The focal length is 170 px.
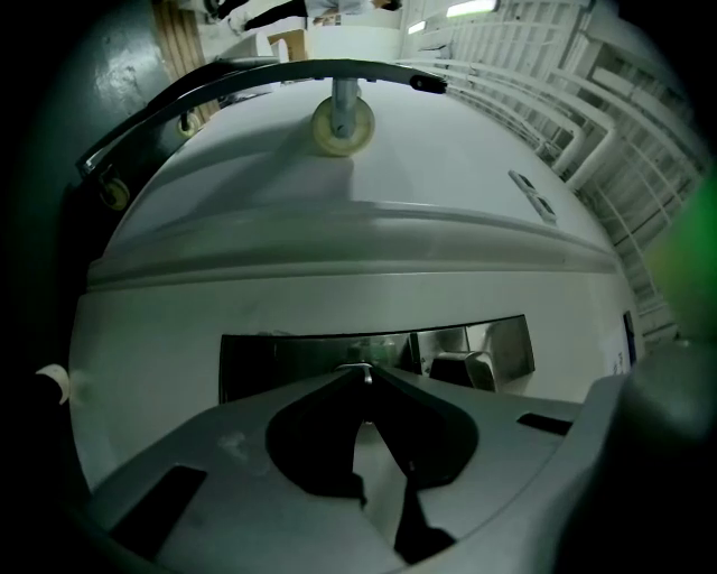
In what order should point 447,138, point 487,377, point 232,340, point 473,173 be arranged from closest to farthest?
point 487,377
point 232,340
point 473,173
point 447,138

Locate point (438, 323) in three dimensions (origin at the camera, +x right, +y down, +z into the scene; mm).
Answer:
(71, 34, 144)

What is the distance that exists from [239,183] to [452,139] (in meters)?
0.623

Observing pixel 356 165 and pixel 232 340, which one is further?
pixel 356 165

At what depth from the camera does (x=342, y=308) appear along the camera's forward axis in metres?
0.148

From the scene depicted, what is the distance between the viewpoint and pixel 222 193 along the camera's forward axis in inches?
10.01

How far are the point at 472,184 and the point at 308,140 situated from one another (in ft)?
1.322

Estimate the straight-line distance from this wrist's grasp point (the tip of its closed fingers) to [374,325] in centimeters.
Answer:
3.8

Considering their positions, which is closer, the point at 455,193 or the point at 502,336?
the point at 502,336

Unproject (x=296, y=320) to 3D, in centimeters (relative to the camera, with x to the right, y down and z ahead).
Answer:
(-5.6, 3.0, 14.1)

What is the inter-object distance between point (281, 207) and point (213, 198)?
0.645 ft

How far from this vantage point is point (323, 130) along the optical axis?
0.250 meters

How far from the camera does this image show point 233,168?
0.292m

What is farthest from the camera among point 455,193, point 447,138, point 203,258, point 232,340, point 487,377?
point 447,138

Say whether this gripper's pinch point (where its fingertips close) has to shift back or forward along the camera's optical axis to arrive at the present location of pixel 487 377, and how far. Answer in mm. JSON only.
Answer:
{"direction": "back", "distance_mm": 18}

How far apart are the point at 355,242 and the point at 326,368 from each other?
0.131 m

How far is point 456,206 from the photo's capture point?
25.5cm

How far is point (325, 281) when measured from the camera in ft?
0.522

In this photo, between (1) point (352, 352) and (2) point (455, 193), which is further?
(2) point (455, 193)

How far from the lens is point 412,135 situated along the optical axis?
1.265 ft

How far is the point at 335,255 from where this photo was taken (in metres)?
0.178

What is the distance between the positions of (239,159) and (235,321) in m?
0.430

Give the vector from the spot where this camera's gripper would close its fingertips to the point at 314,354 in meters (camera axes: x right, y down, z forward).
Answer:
(-0.044, 0.000, 0.014)

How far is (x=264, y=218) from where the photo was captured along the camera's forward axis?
194 millimetres

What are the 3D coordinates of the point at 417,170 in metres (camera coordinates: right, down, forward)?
(0.114, -0.233, 0.295)

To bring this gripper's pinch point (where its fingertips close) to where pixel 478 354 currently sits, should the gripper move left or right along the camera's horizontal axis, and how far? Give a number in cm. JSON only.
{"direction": "right", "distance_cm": 6.3}

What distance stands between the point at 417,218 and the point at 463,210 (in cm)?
8.4
